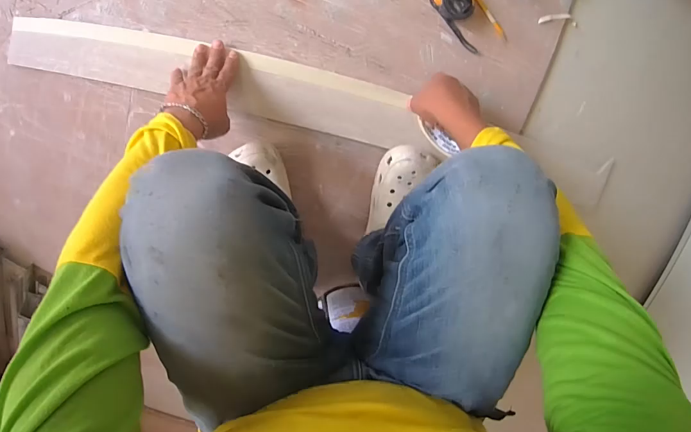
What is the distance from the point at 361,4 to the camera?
542mm

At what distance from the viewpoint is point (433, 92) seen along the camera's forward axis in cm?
50.7

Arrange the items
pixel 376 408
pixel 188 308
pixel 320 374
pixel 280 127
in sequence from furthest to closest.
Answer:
pixel 280 127 → pixel 320 374 → pixel 376 408 → pixel 188 308

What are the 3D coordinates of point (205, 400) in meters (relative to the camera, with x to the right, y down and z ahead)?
(-0.119, 0.164, 0.308)

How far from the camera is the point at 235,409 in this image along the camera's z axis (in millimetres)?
312

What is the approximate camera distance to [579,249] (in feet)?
0.994

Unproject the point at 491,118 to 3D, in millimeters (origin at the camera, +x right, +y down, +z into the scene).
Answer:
(259, -167, 653)

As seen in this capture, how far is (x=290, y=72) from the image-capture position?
21.52 inches

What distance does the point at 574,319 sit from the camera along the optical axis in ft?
0.880

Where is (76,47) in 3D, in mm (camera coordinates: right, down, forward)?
(-428, -262, 485)

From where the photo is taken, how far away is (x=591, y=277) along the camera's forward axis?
0.940 feet

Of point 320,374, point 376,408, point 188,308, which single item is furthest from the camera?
point 320,374

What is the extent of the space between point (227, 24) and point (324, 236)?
0.394 meters

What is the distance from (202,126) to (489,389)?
0.410m

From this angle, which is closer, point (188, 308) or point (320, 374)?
point (188, 308)

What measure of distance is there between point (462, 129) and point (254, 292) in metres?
0.331

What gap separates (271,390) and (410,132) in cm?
45.9

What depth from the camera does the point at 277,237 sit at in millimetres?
275

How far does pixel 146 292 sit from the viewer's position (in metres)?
0.240

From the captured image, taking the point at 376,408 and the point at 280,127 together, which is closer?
the point at 376,408

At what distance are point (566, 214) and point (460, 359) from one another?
16.3cm

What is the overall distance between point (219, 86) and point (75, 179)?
0.336 meters
